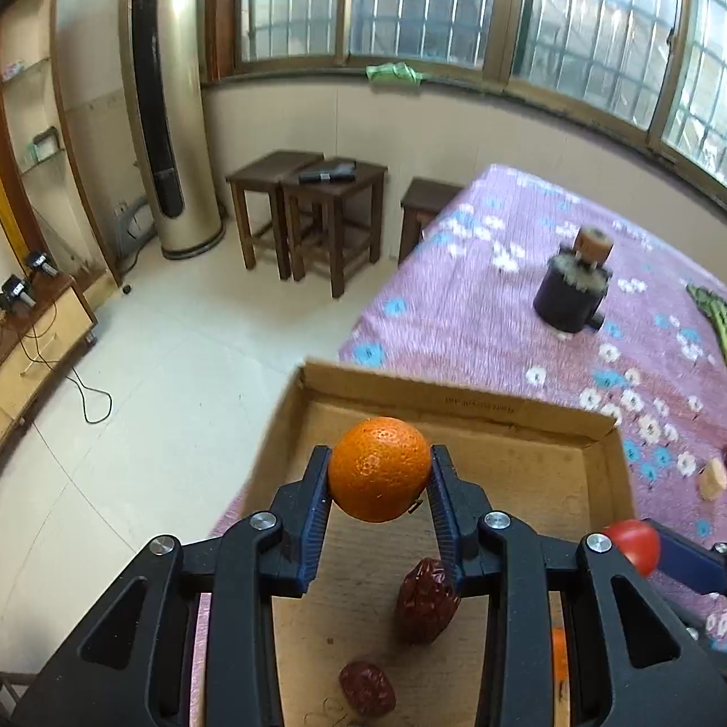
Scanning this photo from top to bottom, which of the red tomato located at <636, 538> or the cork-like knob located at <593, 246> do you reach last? the red tomato
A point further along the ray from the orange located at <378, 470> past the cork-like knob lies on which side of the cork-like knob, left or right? right
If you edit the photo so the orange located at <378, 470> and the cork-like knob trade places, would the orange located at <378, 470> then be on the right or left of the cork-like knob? right
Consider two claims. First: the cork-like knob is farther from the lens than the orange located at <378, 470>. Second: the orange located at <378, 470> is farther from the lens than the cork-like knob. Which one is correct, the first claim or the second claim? the first claim
